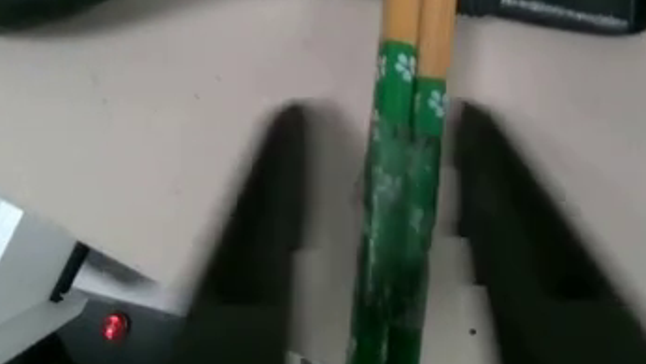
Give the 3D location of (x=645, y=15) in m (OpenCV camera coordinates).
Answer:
(0.069, -0.035, 0.128)

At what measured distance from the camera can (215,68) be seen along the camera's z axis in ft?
0.466

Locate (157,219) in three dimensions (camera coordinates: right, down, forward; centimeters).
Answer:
(-3.8, 0.9, 14.5)

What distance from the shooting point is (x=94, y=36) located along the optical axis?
143 mm

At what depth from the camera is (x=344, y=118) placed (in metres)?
0.142

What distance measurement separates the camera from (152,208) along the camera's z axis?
14.5cm

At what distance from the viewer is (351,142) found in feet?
0.467

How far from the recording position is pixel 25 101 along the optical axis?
14.4 cm

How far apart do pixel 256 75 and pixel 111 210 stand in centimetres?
4.6

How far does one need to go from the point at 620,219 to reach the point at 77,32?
13.3cm

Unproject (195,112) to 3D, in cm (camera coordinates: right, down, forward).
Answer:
(-2.9, -1.6, 14.3)

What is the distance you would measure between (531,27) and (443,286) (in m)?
0.063

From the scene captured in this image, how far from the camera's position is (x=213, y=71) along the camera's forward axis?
0.142 metres

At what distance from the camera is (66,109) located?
144 mm

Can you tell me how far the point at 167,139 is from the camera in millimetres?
144

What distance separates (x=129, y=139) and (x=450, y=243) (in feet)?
0.255

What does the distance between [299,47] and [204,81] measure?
0.023m

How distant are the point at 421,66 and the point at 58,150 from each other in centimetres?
8.5
